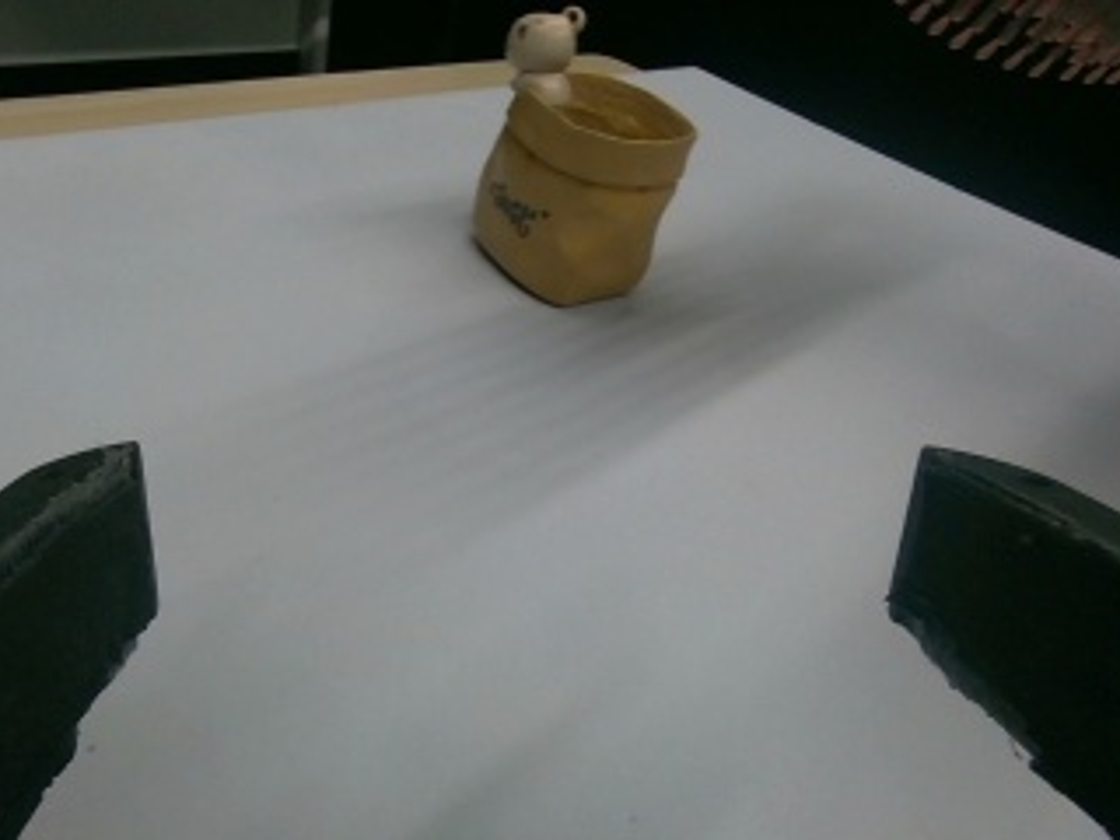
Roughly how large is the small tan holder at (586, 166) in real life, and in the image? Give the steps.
Real size ≈ 10.5 cm
Edge pixels: (535, 296), (617, 80)
Apparent size = √((617 − 535)² + (296 − 80)²) = 231 px
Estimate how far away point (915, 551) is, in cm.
8.4
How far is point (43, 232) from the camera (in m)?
0.302
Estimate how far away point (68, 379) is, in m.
0.244
